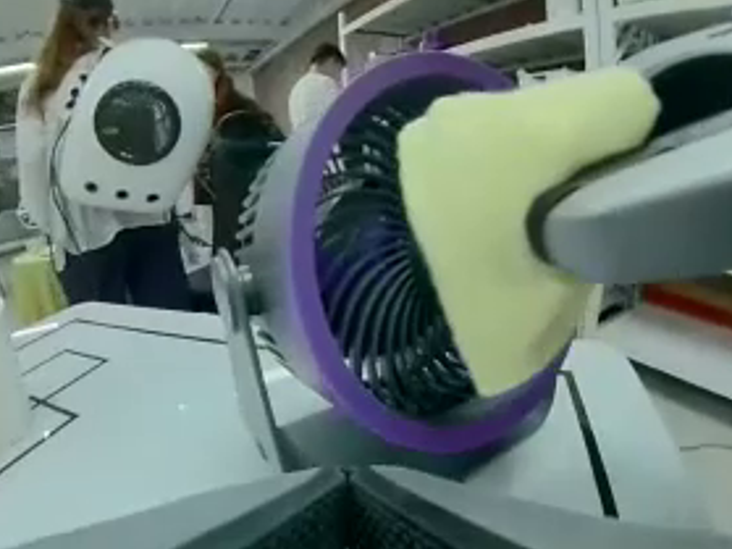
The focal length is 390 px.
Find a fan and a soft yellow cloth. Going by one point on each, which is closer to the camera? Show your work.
Fan: pixel (339, 211), depth: about 15.7 cm
Soft yellow cloth: pixel (481, 156), depth: about 9.6 cm
Depths: 9.6 < 15.7
Answer: soft yellow cloth
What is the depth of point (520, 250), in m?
0.098
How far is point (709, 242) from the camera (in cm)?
7.2
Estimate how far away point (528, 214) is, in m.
0.095
